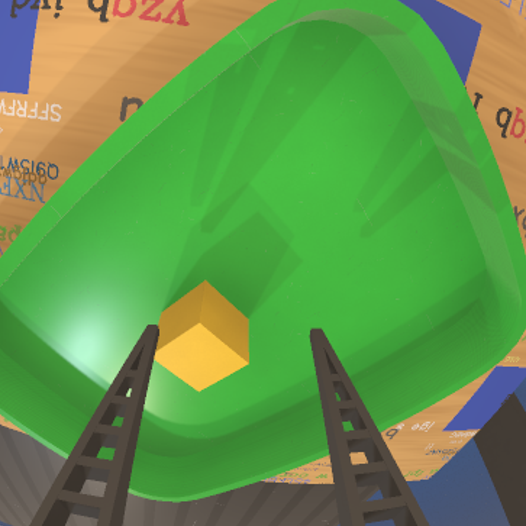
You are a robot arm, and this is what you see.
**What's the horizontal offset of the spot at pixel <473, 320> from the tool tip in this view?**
Right: 5 inches

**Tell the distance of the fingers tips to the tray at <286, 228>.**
Approximately 2 inches

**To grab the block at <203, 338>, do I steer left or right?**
Left

